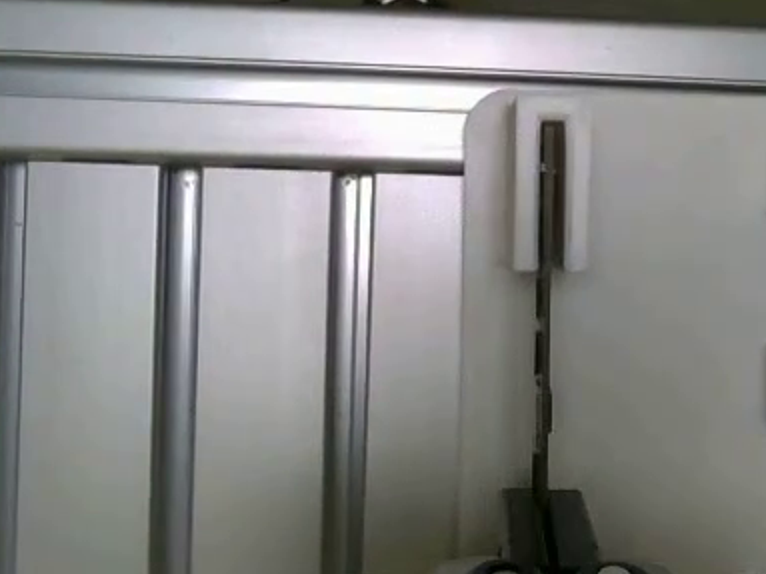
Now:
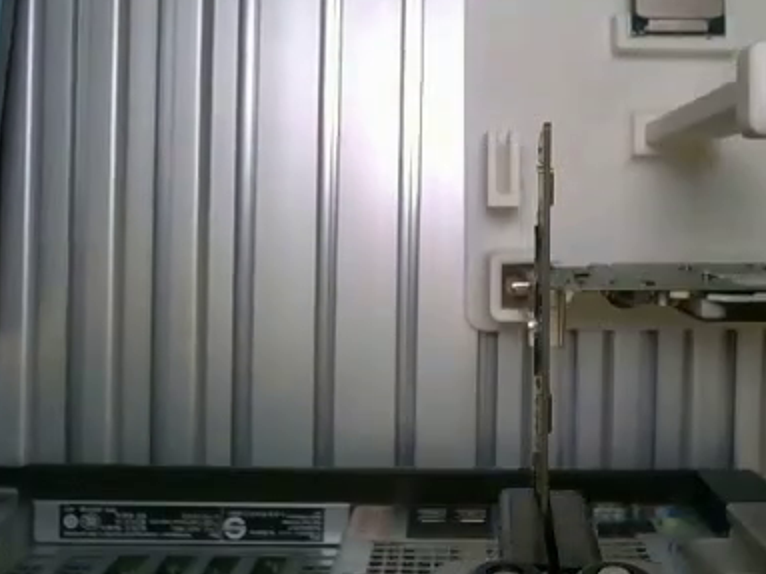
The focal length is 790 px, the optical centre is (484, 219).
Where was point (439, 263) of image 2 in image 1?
out of view
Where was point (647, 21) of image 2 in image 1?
out of view
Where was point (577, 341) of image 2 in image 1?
out of view
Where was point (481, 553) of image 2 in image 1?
out of view
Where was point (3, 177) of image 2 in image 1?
out of view
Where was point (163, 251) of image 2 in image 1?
out of view
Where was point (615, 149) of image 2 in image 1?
out of view
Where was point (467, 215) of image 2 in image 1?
out of view
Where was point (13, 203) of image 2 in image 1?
out of view
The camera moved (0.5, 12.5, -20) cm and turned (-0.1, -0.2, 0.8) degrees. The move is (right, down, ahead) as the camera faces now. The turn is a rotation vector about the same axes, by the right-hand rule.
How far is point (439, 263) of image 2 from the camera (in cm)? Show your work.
Match in image 1: out of view, so can't triangulate
Depth by eye ≈ 38.4 cm
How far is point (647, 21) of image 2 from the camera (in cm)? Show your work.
Match in image 1: out of view, so can't triangulate
Depth by eye ≈ 37.0 cm
